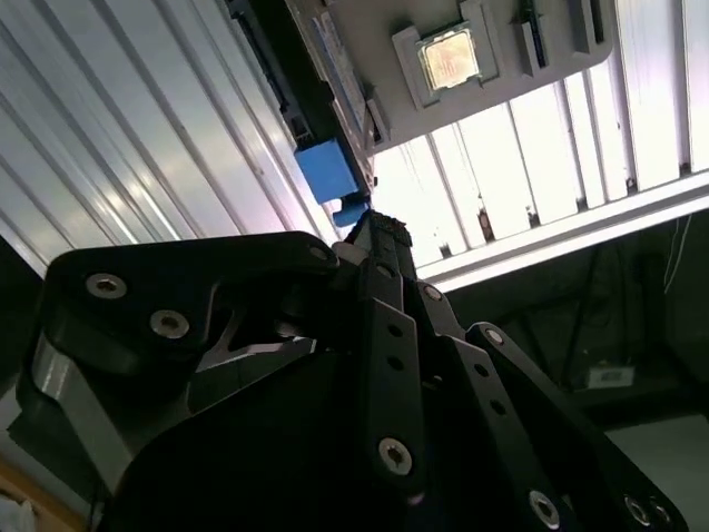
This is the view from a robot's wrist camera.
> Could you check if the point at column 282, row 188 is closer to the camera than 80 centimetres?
yes
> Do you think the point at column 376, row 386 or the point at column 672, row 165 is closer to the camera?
the point at column 376, row 386
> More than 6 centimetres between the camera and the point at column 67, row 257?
yes
